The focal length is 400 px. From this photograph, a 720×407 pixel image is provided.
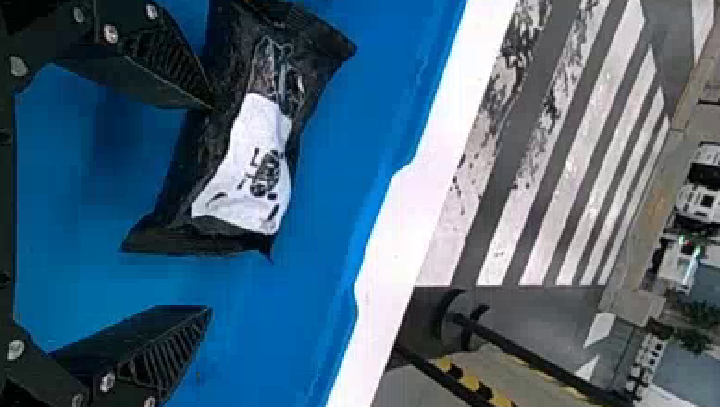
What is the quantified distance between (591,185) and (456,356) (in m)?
2.04

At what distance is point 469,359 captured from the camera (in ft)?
8.18

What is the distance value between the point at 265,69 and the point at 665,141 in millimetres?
6580

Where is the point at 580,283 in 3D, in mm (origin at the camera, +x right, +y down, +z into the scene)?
(2376, 871, 4339)

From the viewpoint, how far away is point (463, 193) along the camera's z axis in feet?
6.47

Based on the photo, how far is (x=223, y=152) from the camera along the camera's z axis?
0.636 feet

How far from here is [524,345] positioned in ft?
11.64

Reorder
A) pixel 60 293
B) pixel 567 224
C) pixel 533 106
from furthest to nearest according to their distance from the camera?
1. pixel 567 224
2. pixel 533 106
3. pixel 60 293

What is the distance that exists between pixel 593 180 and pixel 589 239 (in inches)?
32.93

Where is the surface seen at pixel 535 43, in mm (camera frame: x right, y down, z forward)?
(883, -807, 2027)

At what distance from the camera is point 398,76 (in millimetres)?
211

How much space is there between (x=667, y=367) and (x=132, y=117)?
12.67 m

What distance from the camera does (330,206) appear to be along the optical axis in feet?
0.73

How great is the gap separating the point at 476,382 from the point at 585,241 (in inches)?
96.02

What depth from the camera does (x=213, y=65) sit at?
199 millimetres

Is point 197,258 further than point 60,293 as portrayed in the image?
Yes

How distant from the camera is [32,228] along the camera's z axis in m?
0.18

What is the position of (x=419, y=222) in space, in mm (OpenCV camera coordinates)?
(56, 18, 379)

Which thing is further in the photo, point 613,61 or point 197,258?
point 613,61

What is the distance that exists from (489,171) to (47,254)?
208.3 cm

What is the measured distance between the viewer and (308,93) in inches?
8.71

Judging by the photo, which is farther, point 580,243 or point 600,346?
point 600,346

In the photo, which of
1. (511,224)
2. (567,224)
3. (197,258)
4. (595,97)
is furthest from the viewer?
(567,224)
